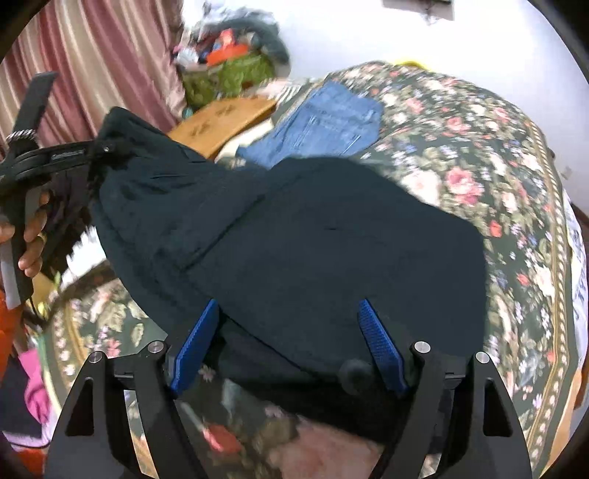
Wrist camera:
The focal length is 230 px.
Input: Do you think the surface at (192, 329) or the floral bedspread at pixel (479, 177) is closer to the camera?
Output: surface at (192, 329)
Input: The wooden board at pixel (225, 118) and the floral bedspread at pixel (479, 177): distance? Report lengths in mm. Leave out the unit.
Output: 719
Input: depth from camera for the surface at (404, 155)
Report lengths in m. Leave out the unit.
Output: 0.246
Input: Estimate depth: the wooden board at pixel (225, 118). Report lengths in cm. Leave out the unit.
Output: 65.5
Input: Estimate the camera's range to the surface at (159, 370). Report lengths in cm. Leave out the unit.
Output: 5.9
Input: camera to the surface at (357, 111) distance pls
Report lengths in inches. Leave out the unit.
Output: 18.1
